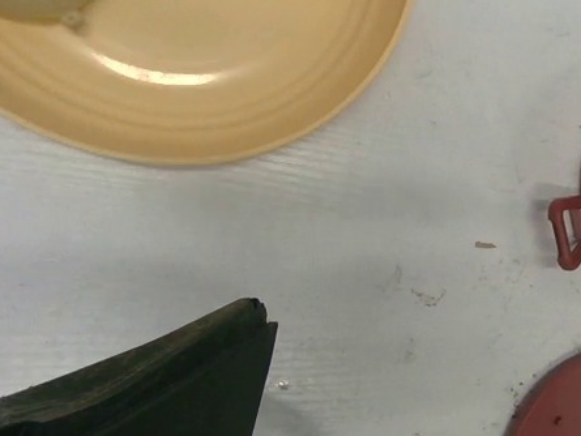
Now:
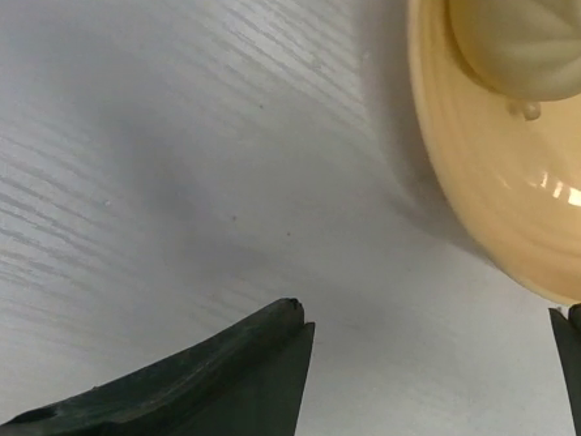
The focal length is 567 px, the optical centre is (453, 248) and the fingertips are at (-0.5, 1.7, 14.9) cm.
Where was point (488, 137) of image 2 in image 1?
[47, 53]
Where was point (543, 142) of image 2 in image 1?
[122, 46]
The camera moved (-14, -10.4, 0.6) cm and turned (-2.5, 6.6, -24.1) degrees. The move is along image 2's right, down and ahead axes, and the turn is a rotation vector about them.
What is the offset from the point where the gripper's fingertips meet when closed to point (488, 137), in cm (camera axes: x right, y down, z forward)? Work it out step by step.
Match in image 1: (47, 53)
Lens distortion: small
Without the rotation = (47, 53) rotated by (2.5, -6.6, 24.1) degrees = (68, -174)
Disparity in x = 68 - 488 = -420 px
Pixels from centre = 68 - 453 = -385 px
Depth = (focal length × move right - pixels from centre × move ahead) / disparity = (567 × (-14) - (-385) × 0.6) / (-420) = (-7938 - (-231)) / (-420) = -7707 / (-420) = 18.4 cm
Right of the camera = (x - centre x) × depth / focal length = (488 - 453) × 18.4 / 567 = 1.1 cm
Down from the camera = (y - centre y) × depth / focal length = (137 - 248) × 18.4 / 567 = -3.6 cm
Offset = (right, down, depth) - fingertips = (1.1, -3.6, 18.4) - (-0.5, 1.7, 14.9) = (1.6, -5.3, 3.5) cm
Between the fingers? no
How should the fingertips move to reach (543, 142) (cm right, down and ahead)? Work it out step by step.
Match in image 1: (122, 46)
Lens distortion: small
Without the rotation = (122, 46) rotated by (2.5, -6.6, 24.1) degrees = (152, -140)
Disparity in x = 152 - 543 = -391 px
Pixels from centre = 152 - 453 = -301 px
Depth = (focal length × move right - pixels from centre × move ahead) / disparity = (567 × (-14) - (-301) × 0.6) / (-391) = (-7938 - (-180.6)) / (-391) = -7757.4 / (-391) = 19.8 cm
Right of the camera = (x - centre x) × depth / focal length = (543 - 453) × 19.8 / 567 = 3.1 cm
Down from the camera = (y - centre y) × depth / focal length = (142 - 248) × 19.8 / 567 = -3.7 cm
Offset = (right, down, depth) - fingertips = (3.1, -3.7, 19.8) - (-0.5, 1.7, 14.9) = (3.6, -5.4, 4.9) cm
Between the fingers? no
